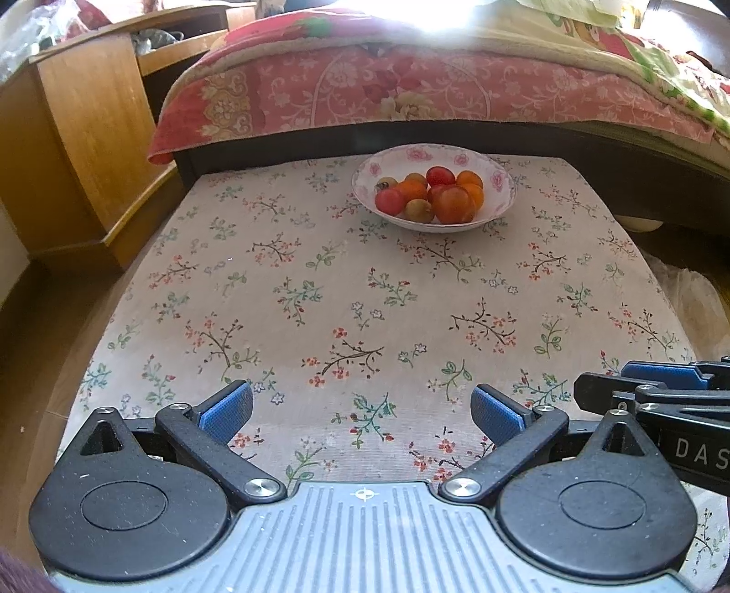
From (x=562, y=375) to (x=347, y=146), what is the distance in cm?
39.9

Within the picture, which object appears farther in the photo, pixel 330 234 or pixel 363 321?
pixel 330 234

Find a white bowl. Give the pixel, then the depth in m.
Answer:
(500,183), 0.351 m

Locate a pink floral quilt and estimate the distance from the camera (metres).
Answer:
(411,91), 0.394 metres

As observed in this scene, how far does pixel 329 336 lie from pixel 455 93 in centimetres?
37.3

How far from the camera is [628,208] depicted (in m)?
0.48

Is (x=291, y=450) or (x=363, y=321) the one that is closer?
(x=291, y=450)

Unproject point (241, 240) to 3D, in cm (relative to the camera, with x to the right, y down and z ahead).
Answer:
(-13.5, -7.5, 35.4)

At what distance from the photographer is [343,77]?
1.264ft

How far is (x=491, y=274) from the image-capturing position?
11.71 inches

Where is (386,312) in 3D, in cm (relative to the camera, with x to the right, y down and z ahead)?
(1.8, 0.3, 28.0)

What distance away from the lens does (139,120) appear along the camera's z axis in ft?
2.23

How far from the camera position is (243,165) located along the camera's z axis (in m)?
0.47

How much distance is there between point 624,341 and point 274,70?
1.736 feet

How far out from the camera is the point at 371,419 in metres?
0.22

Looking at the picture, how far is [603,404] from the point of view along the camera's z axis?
0.12 m

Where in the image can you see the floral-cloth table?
[320, 292]

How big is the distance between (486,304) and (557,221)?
16.4 cm

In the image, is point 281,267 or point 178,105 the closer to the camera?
point 281,267

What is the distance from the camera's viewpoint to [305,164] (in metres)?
0.45
